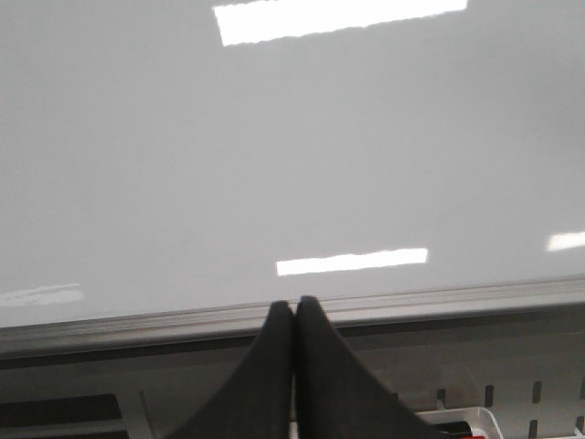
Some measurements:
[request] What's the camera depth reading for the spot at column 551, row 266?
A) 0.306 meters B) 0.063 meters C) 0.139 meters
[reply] A) 0.306 meters
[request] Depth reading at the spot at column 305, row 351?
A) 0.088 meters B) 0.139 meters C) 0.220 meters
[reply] A) 0.088 meters
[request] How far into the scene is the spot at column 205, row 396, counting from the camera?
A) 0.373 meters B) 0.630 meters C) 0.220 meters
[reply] A) 0.373 meters
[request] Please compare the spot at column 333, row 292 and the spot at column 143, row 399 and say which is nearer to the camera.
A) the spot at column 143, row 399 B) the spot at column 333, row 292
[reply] B) the spot at column 333, row 292
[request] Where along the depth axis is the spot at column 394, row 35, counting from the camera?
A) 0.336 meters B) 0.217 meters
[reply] A) 0.336 meters
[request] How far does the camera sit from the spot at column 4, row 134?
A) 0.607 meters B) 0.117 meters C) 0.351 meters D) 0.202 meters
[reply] C) 0.351 meters
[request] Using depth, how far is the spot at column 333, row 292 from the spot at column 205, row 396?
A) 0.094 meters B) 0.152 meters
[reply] B) 0.152 meters
